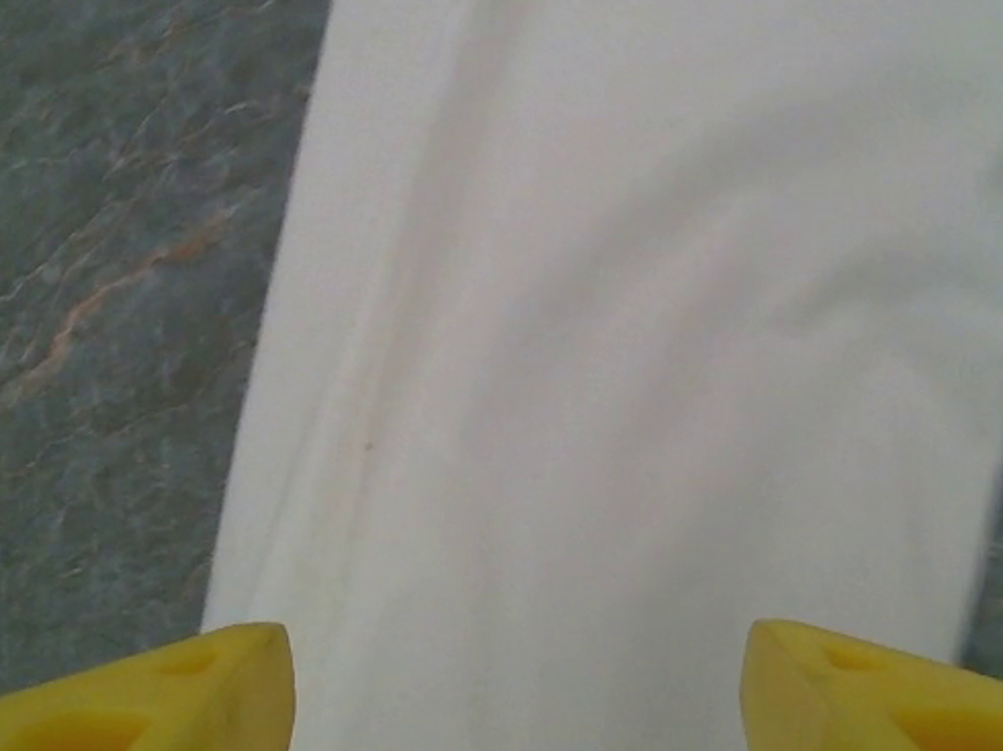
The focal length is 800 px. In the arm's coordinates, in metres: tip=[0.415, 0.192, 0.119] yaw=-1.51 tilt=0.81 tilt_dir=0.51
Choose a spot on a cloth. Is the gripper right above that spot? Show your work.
Cloth: at (662, 291)
Where the gripper would land: (697, 612)
Gap right in the image ≈ -0.003 m
Gap up in the image ≈ 0.076 m
Image right, in the arm's axes = (cos(yaw), sin(yaw)) = (cos(-1.51), sin(-1.51)) = (0.061, -0.998)
Image up, in the arm's axes = (-sin(yaw), cos(yaw)) = (0.998, 0.061)
Move = gap right * image right + gap up * image up = -0.003 * (0.061, -0.998) + 0.076 * (0.998, 0.061) = (0.076, 0.008) m
Target = tip + move = (0.415, 0.192) + (0.076, 0.008) = (0.491, 0.200) m
Distance to move = sqrt(0.076^2 + 0.008^2) = 0.076 m
Lined up (within 0.02 m)? 0.076 >= 0.02, so no
